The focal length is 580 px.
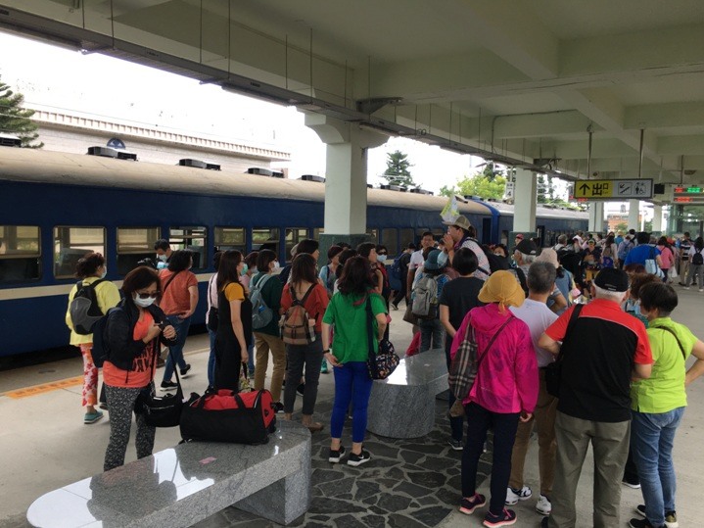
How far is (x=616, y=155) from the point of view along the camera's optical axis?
62.4 ft

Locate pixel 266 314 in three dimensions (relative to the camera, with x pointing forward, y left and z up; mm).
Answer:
(5954, 875, -523)

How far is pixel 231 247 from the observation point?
418 inches

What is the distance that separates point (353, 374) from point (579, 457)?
189 cm

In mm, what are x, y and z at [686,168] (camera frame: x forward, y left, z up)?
(22814, -13181, 3738)

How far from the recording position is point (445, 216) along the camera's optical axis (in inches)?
313

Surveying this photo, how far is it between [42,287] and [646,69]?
8977 mm

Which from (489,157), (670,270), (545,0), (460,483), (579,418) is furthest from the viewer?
(670,270)

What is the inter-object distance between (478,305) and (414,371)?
1.13 metres

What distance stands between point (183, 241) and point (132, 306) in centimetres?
593

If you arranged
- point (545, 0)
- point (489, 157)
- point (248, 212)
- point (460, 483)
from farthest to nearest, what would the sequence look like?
point (489, 157) > point (248, 212) > point (545, 0) > point (460, 483)

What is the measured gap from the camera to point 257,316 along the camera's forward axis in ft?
19.6

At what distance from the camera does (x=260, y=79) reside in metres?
9.55

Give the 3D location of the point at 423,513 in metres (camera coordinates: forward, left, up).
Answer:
(4.24, -0.52, -1.82)

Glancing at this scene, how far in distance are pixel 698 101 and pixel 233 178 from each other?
10551 millimetres

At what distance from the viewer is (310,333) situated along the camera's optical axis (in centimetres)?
546

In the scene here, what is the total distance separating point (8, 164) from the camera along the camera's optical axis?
7.59m

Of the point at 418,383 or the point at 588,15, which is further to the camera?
the point at 588,15

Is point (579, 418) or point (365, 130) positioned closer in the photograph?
point (579, 418)

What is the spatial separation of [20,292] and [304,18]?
5.44 m

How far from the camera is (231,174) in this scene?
11.1 meters

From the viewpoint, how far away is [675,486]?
13.2 ft

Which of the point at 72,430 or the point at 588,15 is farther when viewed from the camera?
the point at 588,15
